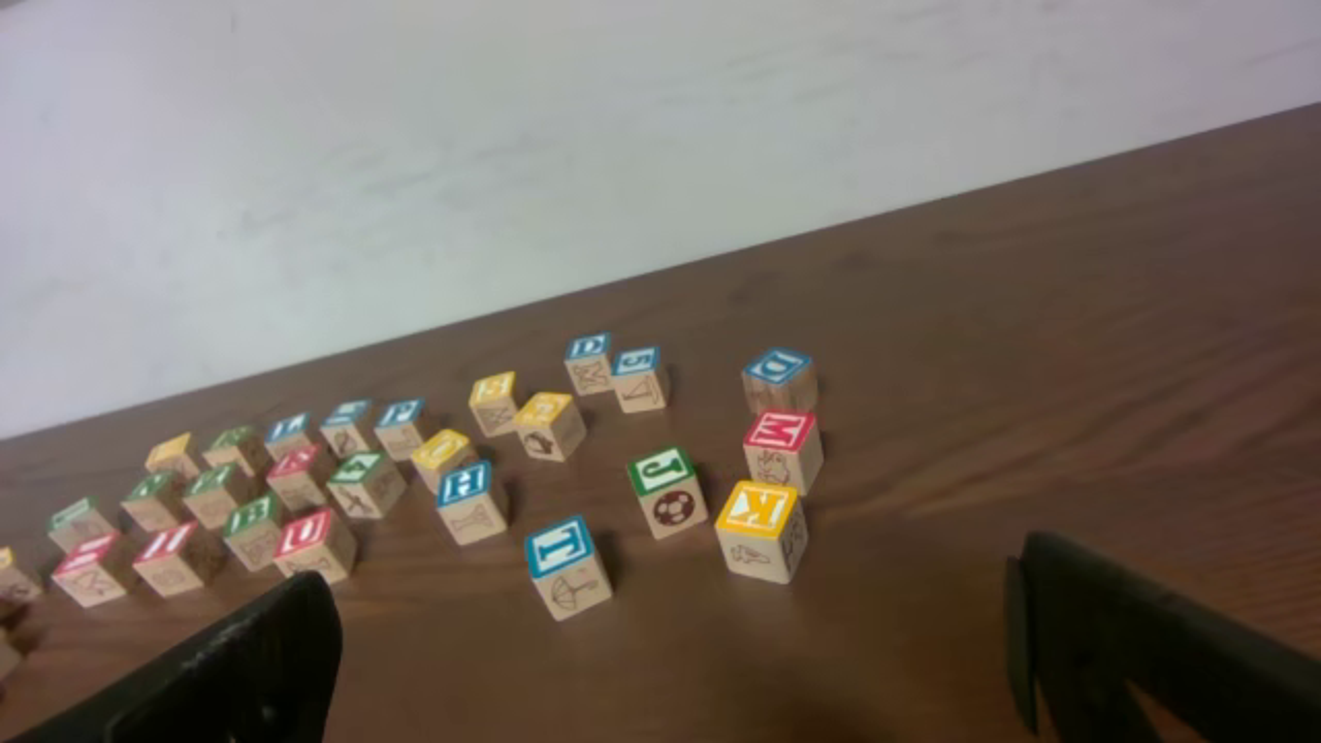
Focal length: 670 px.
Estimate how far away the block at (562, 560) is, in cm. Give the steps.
Actual size ≈ 4.0 cm
Edges: (549, 528), (582, 609)
Size in the image = √((582 - 549)² + (609 - 528)²) = 87 px
Depth = focal length × actual size / size in the image = 670 × 4.0 / 87 = 30.8 cm
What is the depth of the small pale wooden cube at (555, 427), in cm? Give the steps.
Actual size ≈ 4.2 cm
Edges: (517, 427), (585, 427)
Size in the image = 585 - 517 = 68 px
Depth = focal length × actual size / size in the image = 670 × 4.2 / 68 = 41.4 cm
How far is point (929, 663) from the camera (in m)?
0.248
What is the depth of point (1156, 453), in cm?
29.8
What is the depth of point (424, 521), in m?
0.406
